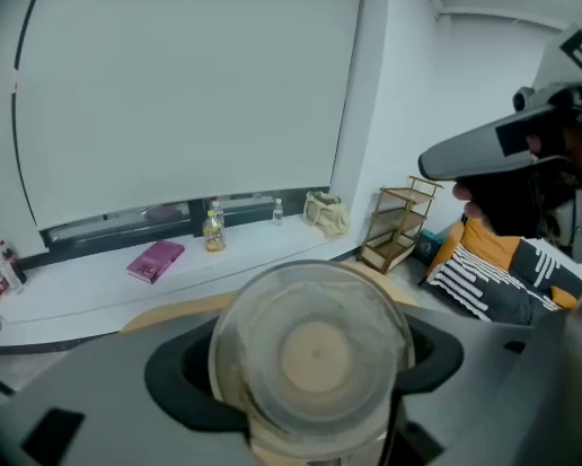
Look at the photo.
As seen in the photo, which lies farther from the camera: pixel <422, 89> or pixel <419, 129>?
pixel <419, 129>
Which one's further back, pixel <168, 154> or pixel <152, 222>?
pixel <152, 222>
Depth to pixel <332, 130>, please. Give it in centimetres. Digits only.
96.9
